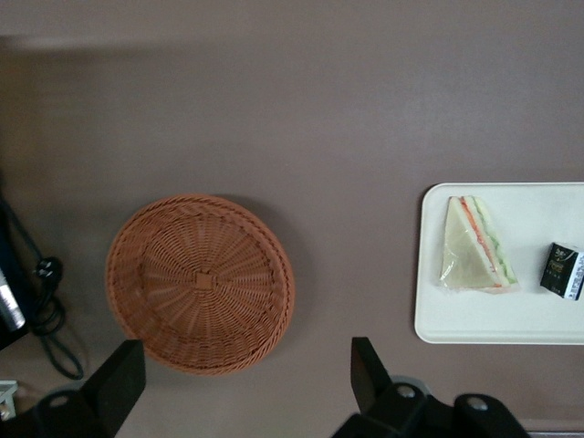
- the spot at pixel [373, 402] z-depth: 103 millimetres
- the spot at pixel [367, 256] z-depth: 571 millimetres
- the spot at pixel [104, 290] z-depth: 609 millimetres
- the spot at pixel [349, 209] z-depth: 557 millimetres
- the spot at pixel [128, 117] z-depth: 546 millimetres
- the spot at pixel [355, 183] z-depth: 548 millimetres
